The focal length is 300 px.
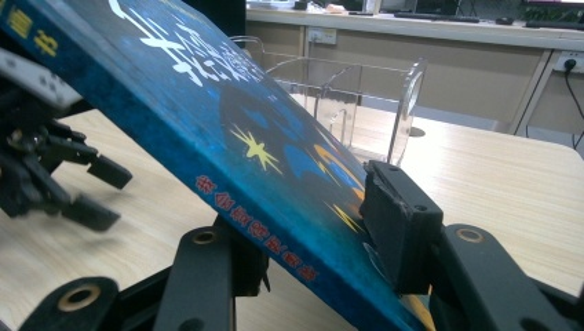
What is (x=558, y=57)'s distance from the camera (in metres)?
1.273

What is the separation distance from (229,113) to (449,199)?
1.136ft

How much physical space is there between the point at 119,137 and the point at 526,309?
53.1 centimetres

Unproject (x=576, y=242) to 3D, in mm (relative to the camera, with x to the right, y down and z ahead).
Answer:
(288, 77, 301)

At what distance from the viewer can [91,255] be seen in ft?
0.873

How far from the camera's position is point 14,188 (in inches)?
8.74

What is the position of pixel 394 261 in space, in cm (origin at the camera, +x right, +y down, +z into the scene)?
(2.7, 2.5, 7.8)

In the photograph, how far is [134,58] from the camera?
0.064 m

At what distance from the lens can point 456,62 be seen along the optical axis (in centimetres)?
145.1

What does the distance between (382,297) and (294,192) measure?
33 mm

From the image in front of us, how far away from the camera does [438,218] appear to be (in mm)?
73

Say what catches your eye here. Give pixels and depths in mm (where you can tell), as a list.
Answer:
- organiser (351, 104)
- book (227, 138): 71 mm

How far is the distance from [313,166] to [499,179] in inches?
15.29

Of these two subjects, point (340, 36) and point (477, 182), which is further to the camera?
point (340, 36)

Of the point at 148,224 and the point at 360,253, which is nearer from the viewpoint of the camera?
the point at 360,253

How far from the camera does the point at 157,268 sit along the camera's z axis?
25.8 cm

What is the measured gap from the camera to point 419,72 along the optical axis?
0.312m

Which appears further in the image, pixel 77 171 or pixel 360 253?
pixel 77 171
